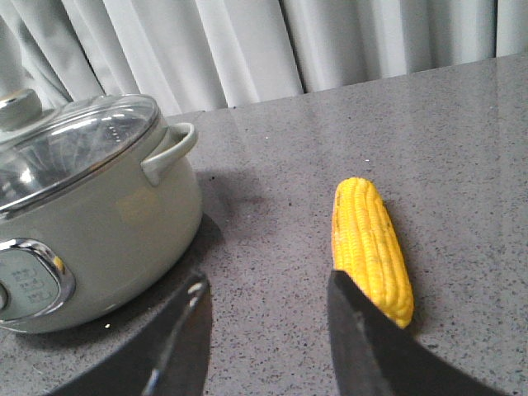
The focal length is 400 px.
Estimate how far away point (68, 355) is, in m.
0.352
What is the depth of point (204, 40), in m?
0.741
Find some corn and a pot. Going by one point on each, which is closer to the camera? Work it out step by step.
Corn: pixel (365, 247), depth ~ 28.8 cm
Pot: pixel (101, 197), depth ~ 32.3 cm
Compare the depths: 28.8 < 32.3
Closer: corn
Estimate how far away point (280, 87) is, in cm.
72.8
